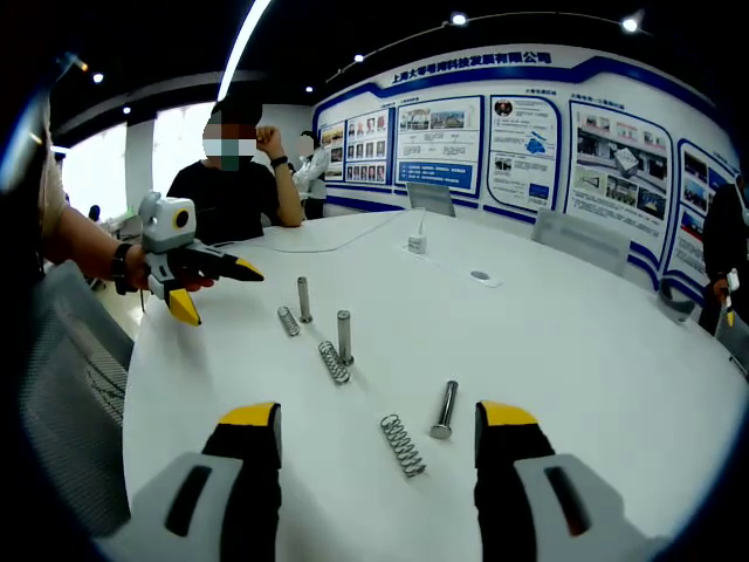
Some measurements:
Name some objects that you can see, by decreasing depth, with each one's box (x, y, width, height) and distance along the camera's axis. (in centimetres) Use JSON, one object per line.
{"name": "gray mesh chair", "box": [406, 183, 49, 34], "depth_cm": 166.7}
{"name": "white plug adapter", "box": [408, 234, 18, 20], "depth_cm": 54.3}
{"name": "metal pin", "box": [297, 276, 15, 47], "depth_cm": 29.7}
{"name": "metal spring", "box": [277, 306, 23, 30], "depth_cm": 28.4}
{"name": "metal spring", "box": [318, 341, 32, 43], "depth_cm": 24.0}
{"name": "metal pin", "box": [337, 310, 16, 56], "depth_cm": 22.2}
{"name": "metal pin", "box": [430, 381, 29, 58], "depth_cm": 15.8}
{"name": "metal spring", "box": [380, 413, 46, 65], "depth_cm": 14.5}

